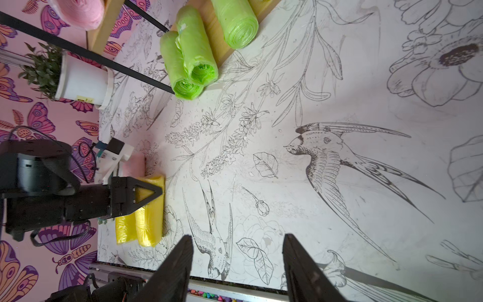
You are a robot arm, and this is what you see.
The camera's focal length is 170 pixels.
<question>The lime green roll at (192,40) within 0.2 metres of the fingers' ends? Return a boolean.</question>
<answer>False</answer>
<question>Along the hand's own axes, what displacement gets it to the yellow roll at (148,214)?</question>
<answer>Left by 0.195 metres / down by 0.198 metres / forward by 0.206 metres</answer>
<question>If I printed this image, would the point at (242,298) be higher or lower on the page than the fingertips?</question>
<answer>Lower</answer>
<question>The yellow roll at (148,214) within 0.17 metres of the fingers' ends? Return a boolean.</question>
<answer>False</answer>
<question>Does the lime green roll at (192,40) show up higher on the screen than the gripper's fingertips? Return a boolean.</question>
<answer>True</answer>
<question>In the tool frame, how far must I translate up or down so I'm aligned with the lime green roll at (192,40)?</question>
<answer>Up by 0.112 metres</answer>
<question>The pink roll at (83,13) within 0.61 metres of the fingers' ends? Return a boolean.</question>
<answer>True</answer>
